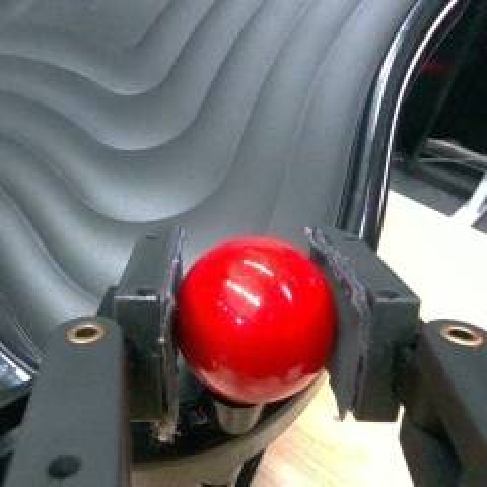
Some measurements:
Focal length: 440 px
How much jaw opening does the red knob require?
around 0.031 m

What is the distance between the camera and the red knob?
around 0.078 m

